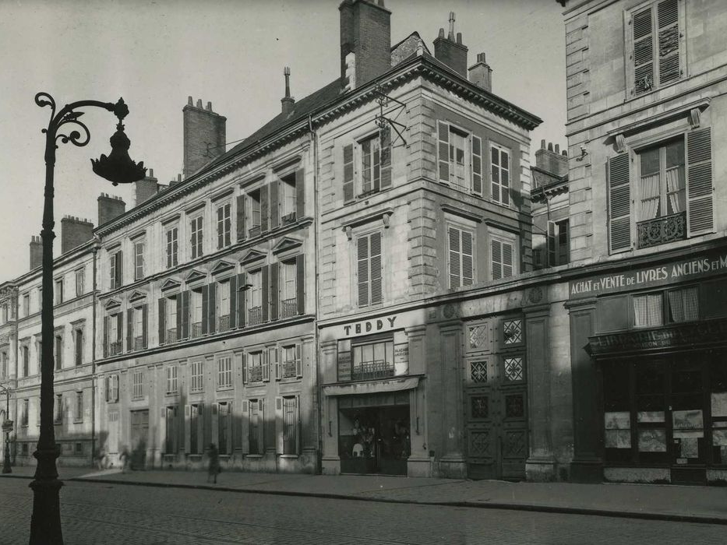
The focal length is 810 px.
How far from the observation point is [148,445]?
36.9 meters

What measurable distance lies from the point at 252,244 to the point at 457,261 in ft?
30.5

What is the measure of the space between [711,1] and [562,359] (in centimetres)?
854

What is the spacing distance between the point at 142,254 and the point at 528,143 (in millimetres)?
19762

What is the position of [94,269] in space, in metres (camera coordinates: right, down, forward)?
(-14.37, -0.15, 43.22)

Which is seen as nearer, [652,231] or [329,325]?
[652,231]

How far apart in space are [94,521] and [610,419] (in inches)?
440

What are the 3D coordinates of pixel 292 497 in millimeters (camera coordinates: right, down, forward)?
(-1762, 5582, 20114)

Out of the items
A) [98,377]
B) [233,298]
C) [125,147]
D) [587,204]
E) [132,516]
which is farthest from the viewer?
[98,377]

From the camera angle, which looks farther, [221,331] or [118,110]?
[221,331]

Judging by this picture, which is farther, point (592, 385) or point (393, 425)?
point (393, 425)

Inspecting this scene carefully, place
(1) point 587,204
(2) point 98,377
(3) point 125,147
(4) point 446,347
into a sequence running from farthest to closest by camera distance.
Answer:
(2) point 98,377 → (4) point 446,347 → (1) point 587,204 → (3) point 125,147

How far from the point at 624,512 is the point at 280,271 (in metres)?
18.2

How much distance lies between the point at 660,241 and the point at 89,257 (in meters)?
33.7

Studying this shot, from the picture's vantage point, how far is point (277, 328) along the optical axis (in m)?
29.1

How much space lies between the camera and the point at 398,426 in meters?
24.3

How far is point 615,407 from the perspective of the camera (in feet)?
60.0

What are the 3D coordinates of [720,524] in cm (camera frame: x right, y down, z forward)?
(534, 377, 1216)

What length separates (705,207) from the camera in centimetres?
1690

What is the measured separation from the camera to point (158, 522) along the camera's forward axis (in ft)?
47.9

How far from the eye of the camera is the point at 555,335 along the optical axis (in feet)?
64.9

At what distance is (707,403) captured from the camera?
16.7m

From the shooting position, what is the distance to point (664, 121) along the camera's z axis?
58.6 feet
